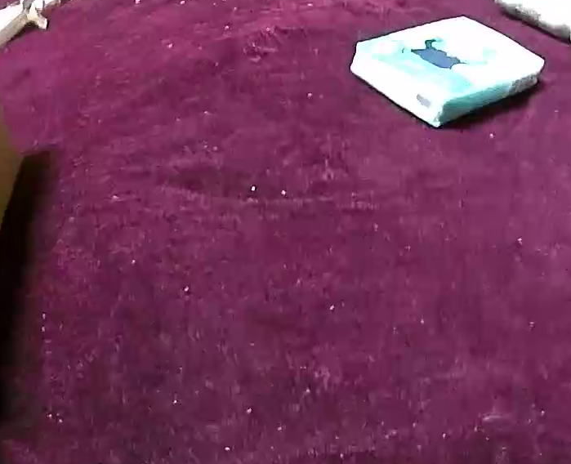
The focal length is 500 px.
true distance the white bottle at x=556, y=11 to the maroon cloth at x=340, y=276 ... 0.232 meters
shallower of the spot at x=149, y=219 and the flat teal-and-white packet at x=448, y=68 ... the spot at x=149, y=219
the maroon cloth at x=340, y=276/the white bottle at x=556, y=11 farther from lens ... the white bottle
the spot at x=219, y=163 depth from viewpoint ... 0.192 meters
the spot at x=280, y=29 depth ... 0.279 meters
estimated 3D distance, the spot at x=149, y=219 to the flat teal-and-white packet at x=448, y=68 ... 0.142 meters
